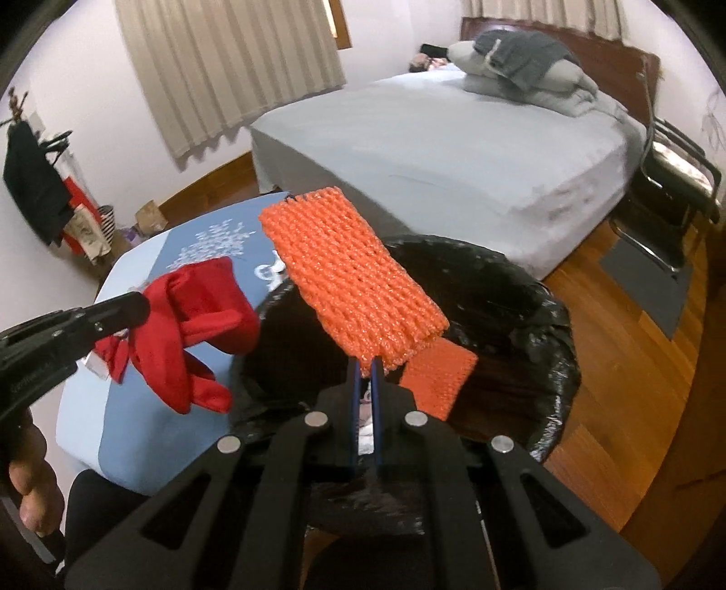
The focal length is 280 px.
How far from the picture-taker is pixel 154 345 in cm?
12.5

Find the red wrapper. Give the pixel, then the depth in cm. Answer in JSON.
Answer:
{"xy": [195, 327], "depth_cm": 14.5}

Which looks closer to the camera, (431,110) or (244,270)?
(244,270)

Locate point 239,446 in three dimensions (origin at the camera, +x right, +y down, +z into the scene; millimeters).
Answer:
(-34, 41, 62)

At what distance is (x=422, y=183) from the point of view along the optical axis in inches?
21.32

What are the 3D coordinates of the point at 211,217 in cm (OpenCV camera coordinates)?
(-34.5, -18.0, 54.1)

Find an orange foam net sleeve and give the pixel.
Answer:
(351,277)

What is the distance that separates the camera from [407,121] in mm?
830

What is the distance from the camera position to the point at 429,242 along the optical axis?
1.101 ft

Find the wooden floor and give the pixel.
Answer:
[635, 430]

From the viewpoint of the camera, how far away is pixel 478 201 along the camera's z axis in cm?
46.7

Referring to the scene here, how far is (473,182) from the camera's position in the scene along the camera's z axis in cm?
49.8

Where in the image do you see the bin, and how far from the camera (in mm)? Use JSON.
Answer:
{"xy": [551, 317], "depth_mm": 218}

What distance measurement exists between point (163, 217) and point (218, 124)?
890mm

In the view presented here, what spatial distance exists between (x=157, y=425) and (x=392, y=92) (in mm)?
1672

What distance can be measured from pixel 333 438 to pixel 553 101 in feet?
4.778

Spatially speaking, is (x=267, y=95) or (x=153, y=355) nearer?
(x=153, y=355)

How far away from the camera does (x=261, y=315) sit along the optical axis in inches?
12.13

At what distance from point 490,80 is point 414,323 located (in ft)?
5.053

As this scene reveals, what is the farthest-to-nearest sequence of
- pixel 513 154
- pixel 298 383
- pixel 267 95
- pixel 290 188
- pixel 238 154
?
pixel 238 154 > pixel 267 95 > pixel 290 188 > pixel 513 154 > pixel 298 383

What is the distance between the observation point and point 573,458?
19.70 inches

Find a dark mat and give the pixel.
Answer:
(649, 282)
